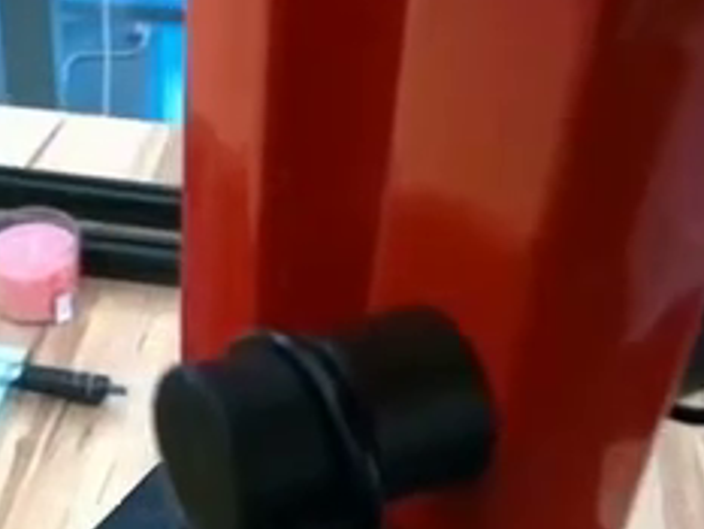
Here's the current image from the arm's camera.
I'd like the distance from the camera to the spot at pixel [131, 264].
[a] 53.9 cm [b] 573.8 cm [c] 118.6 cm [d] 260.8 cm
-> a
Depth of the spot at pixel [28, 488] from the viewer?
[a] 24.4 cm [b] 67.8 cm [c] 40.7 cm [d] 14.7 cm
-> c
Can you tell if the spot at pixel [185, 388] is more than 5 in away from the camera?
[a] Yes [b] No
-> b
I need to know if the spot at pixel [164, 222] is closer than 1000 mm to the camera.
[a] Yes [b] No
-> a
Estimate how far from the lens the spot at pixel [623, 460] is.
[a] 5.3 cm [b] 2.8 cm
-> a
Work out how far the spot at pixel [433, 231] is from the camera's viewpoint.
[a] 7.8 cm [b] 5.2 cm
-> b
